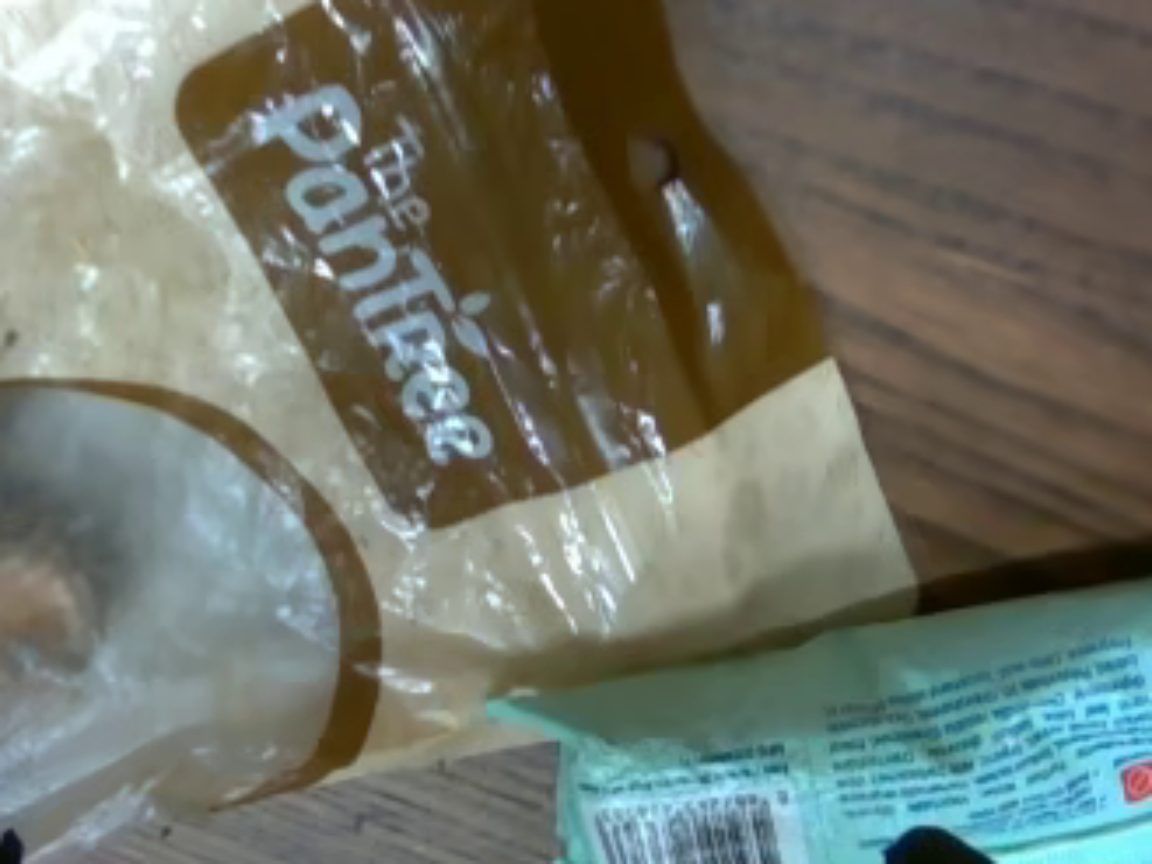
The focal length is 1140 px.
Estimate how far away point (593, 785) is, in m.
0.156
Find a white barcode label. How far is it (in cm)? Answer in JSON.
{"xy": [670, 841], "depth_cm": 15.5}
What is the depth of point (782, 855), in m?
0.153
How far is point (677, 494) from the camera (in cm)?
15.7
